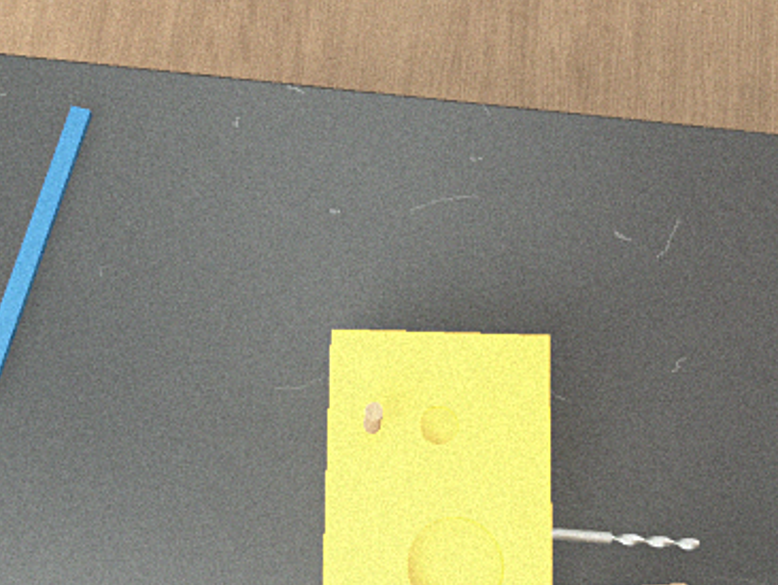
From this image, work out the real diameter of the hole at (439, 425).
Roughly 0.014 metres
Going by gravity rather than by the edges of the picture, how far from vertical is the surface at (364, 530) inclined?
Roughly 90 deg
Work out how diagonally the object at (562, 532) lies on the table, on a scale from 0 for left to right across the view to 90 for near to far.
Roughly 4 deg
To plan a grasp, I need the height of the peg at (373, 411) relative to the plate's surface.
Roughly 0.032 metres
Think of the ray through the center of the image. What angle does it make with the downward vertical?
Roughly 15 deg
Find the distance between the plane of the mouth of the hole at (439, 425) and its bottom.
Roughly 0.005 metres
